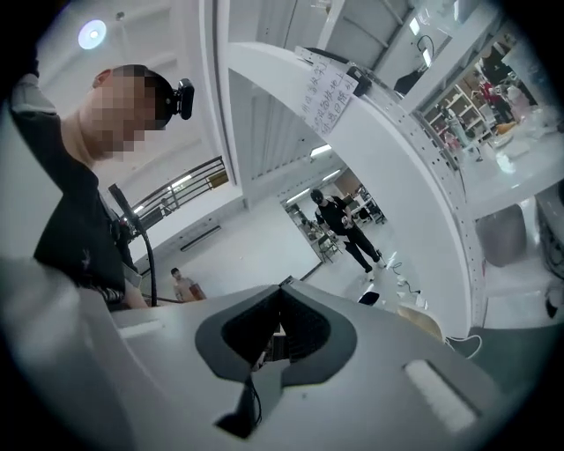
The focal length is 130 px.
Prompt: Which is closest to the camera between the spot at pixel <360, 274> and the spot at pixel <212, 262>?
Response: the spot at pixel <360, 274>

Prompt: Which is closest to the camera between the spot at pixel <211, 232> and the spot at pixel <338, 284>?
Response: the spot at pixel <338, 284>

Prompt: What's the distance to the spot at pixel <278, 146> from the camera position, in meters?
Response: 2.64 meters

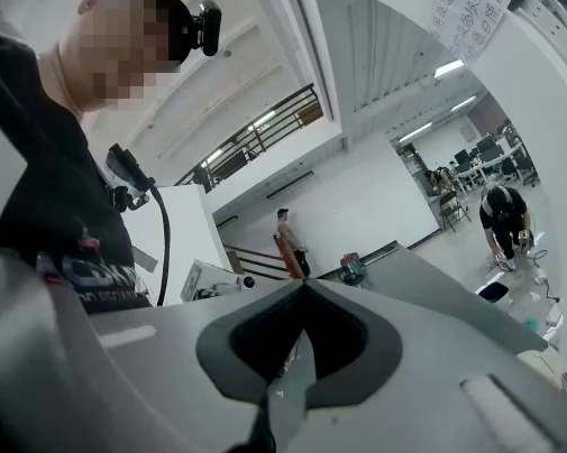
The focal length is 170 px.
Prompt: Which is closest to the camera between the spot at pixel <184, 205> and the spot at pixel <395, 144>?
Response: the spot at pixel <184, 205>

Prompt: What's the distance to the spot at pixel <280, 175> from the camera position, in meters?
Response: 3.31 meters

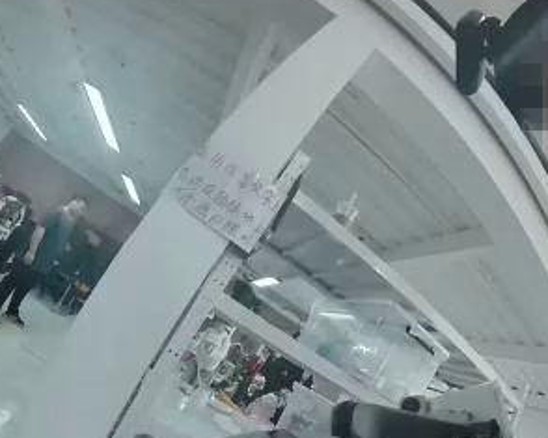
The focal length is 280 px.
Prompt: Which is closest to the camera between the spot at pixel <12, 276> and the spot at pixel <474, 207>?
Response: the spot at pixel <474, 207>

Prompt: What's the distance to the spot at pixel <62, 267> from the camera position, in meters?
Response: 3.91 meters

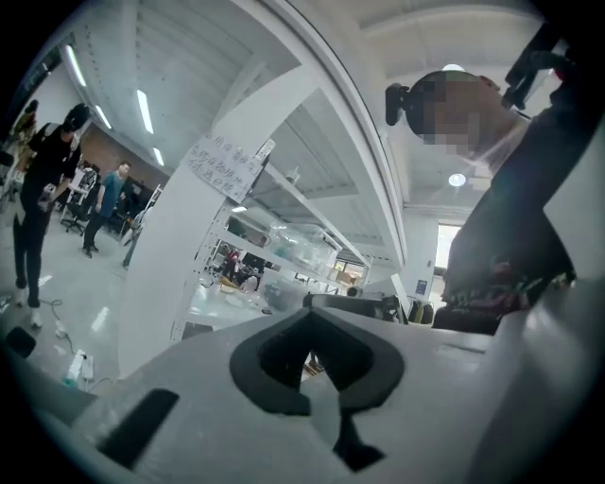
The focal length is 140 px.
Prompt: Which is closest to the camera between the spot at pixel <368, 181> and the spot at pixel <329, 240>?
Response: the spot at pixel <329, 240>

Prompt: What's the distance to the spot at pixel <176, 220> from the camera position, in meters?
Response: 0.41 meters

